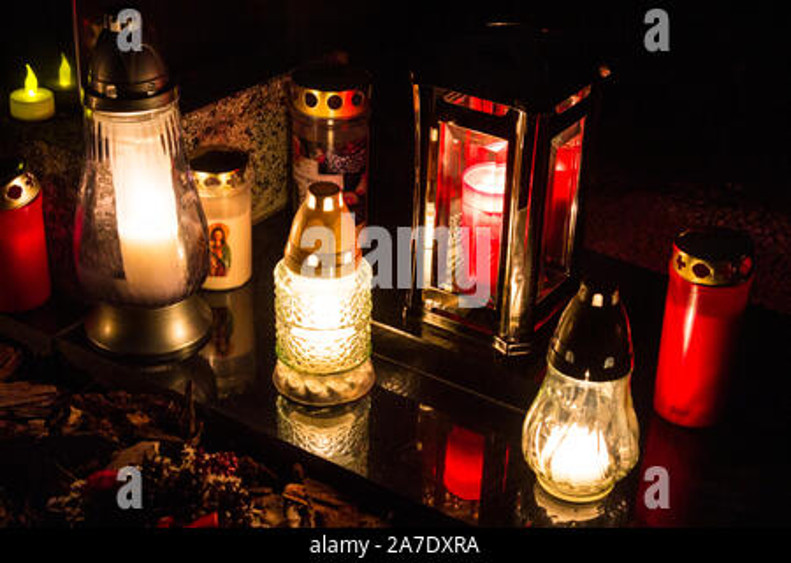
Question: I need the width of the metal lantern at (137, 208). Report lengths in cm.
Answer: 10.2 cm

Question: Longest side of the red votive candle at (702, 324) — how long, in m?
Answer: 0.157 m

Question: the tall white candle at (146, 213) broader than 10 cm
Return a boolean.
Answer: false

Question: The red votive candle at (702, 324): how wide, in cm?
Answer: 5.8 cm

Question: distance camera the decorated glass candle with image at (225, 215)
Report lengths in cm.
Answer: 135.2 cm

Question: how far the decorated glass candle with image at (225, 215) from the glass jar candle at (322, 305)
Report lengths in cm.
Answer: 17.4 cm

